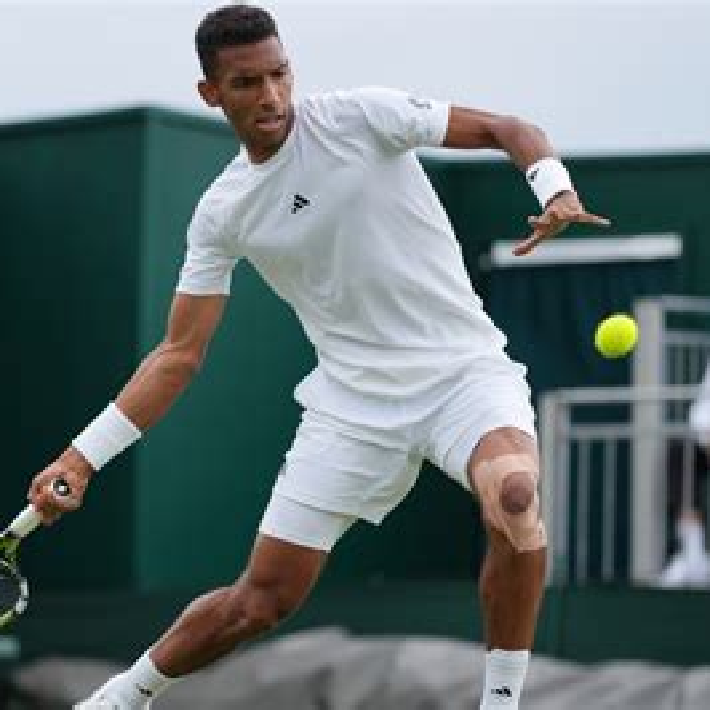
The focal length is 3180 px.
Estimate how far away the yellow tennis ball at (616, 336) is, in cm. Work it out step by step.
Edges: (616, 313), (616, 359)
Real size ≈ 11.7 cm
Size in the image = 359 - 313 = 46 px
Depth = focal length × real size / size in the image = 3180 × 11.7 / 46 = 808.8 cm
